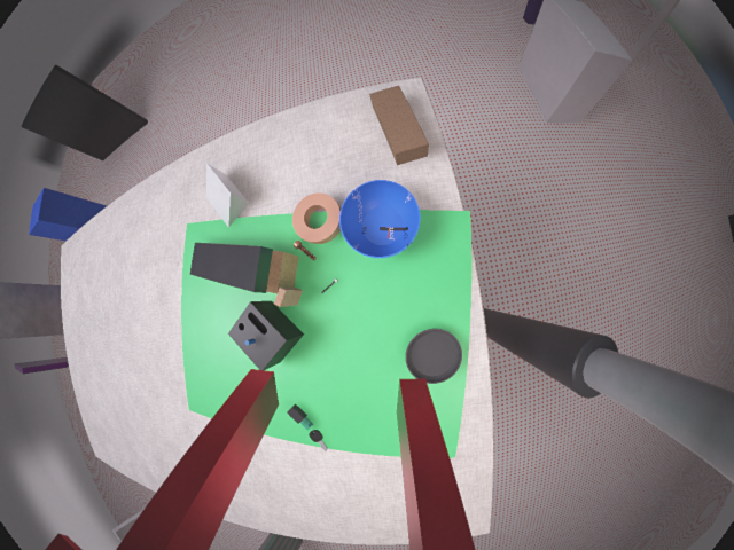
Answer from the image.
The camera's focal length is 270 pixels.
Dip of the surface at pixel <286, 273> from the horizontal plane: 89°
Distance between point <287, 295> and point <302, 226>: 0.09 m
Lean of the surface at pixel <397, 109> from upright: 90°
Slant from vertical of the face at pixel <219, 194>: 46°
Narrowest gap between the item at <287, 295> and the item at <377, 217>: 0.09 m
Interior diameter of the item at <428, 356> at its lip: 0.07 m
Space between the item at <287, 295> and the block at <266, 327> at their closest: 0.02 m
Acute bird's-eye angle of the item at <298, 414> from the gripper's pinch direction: 41°
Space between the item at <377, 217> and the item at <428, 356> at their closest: 0.09 m
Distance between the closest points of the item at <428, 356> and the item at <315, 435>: 0.16 m
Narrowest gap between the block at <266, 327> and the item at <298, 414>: 0.06 m
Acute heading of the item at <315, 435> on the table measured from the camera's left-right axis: 59°
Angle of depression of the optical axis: 80°
